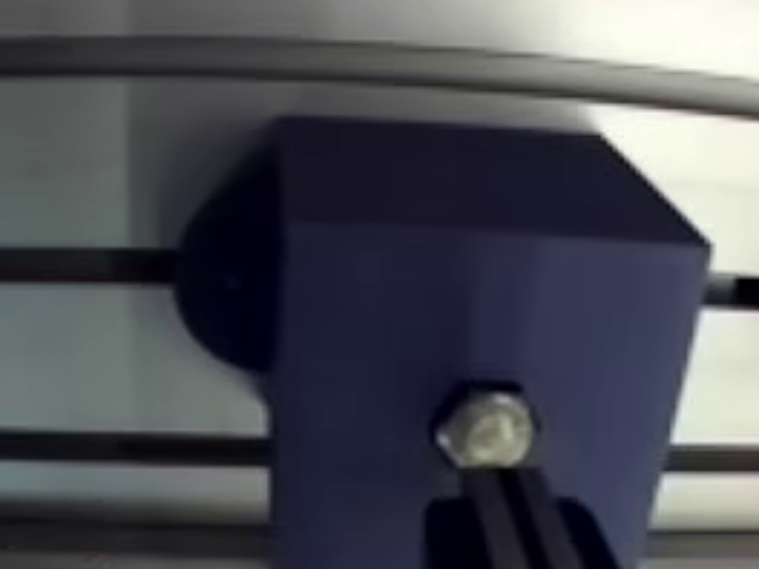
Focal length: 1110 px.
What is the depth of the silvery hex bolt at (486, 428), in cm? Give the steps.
Physical span ~ 1.9 cm
Edges: (435, 428), (536, 428)
Span in the image = 536 - 435 = 101 px
Distance from the camera = focal length * physical span / span in the image = 1110 * 1.9 / 101 = 20.9 cm
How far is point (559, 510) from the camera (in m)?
0.16
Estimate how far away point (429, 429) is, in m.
0.20
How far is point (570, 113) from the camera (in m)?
0.24
